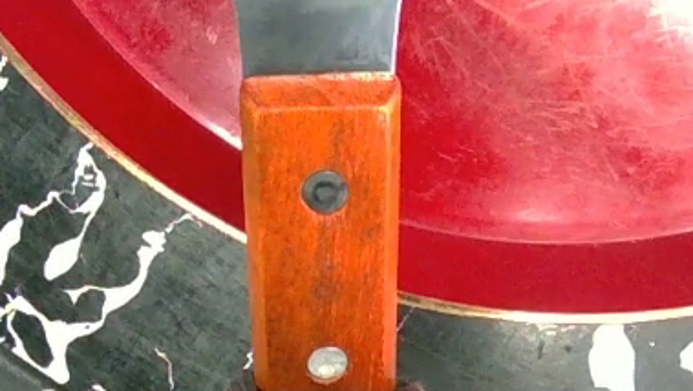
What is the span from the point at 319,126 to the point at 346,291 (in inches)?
1.05

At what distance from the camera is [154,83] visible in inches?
7.60

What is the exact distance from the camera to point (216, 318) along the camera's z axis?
21.4 cm

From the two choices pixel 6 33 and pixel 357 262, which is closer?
pixel 357 262

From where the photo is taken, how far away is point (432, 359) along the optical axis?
211mm

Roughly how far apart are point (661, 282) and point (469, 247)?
4.5cm

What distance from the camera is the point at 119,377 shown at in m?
0.222

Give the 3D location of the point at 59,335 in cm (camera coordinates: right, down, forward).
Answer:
(-8.1, 4.0, 22.0)

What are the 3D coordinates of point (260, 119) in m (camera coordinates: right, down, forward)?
(-0.012, -0.011, 0.118)

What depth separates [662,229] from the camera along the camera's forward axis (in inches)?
7.52

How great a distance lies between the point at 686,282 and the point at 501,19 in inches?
2.84

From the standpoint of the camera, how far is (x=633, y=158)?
18.8cm

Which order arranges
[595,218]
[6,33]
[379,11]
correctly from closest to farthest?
[379,11] < [6,33] < [595,218]

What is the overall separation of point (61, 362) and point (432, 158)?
0.396 ft

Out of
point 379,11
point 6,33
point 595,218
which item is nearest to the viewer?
point 379,11

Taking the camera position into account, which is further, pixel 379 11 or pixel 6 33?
pixel 6 33

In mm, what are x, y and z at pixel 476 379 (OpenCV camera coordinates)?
(35, 50, 211)

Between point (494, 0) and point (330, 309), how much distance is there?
89 mm

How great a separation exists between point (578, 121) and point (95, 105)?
0.358ft

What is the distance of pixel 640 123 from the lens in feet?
0.608

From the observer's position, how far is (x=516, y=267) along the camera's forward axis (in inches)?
7.40

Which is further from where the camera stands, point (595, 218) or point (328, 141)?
point (595, 218)

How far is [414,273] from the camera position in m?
0.183
